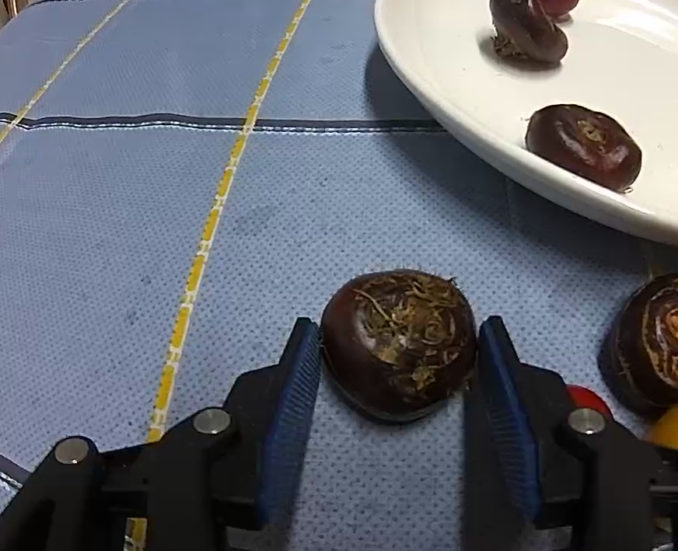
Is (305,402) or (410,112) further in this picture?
(410,112)

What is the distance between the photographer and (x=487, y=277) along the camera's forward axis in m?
0.15

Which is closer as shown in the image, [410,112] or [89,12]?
[410,112]

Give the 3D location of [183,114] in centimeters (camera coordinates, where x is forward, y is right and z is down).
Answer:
(21.0, -7.6, -7.4)

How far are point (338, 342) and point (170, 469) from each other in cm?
5.7

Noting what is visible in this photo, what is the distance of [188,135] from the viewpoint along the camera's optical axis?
0.659 ft

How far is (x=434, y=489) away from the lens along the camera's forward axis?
0.12m

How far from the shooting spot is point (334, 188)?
17.5cm

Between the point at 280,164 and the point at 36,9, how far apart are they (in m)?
0.36

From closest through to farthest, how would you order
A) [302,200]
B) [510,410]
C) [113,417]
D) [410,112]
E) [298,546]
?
[510,410]
[298,546]
[113,417]
[302,200]
[410,112]

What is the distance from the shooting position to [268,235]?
166 millimetres

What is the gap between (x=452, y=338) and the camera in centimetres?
11.5

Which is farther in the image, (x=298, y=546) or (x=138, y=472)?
(x=298, y=546)

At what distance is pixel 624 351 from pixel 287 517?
100mm

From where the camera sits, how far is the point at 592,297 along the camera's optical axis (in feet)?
0.46

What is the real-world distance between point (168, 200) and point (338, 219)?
0.07 meters

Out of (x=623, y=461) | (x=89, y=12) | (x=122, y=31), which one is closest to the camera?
(x=623, y=461)

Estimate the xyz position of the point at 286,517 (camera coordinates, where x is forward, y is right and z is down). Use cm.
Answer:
(11.4, -1.5, 6.4)

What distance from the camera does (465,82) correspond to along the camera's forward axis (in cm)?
19.3

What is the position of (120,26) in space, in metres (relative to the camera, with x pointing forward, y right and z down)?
(0.280, -0.161, -0.168)

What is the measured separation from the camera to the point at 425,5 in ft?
0.69

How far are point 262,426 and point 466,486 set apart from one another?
6.2 cm
